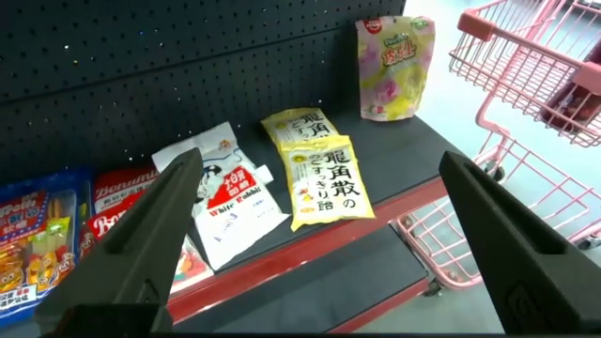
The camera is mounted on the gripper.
Is the surface at [427, 260] further back in the scene than the surface at [509, 74]?
a: Yes
b: No
a
depth of the surface at [527, 134]
a: 6.930 m
b: 3.266 m
c: 14.704 m
d: 1.539 m
d
Does the camera see the surface at [381, 230] at a greater distance than the surface at [93, 131]?
a: No
b: Yes
b
What's the camera depth reading for the surface at [466, 279]?
a: 0.913 m
b: 1.425 m
a
how far is it the surface at [527, 134] to the surface at [427, 260]
a: 1.774 m
b: 1.153 m
b
2 m: is the surface at [418, 324] farther than that from the camera?
a: No
b: Yes
a
